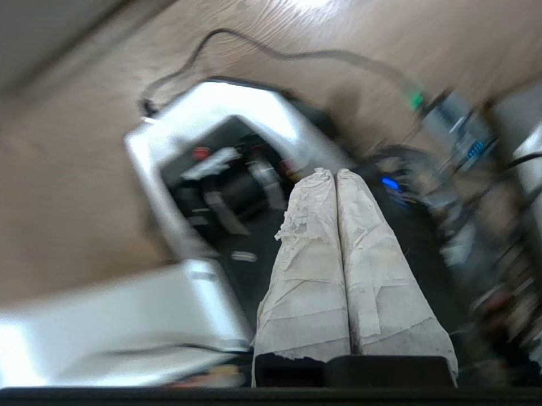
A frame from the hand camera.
range the spot at <162, 20> to the spot at <116, 101> (inches):
10
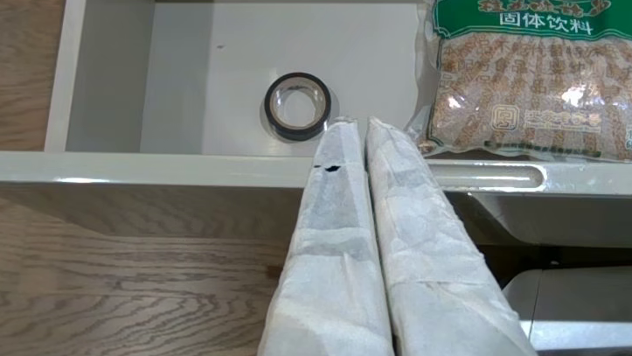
range the spot at <82, 144> to the spot at <64, 72> (inches):
2
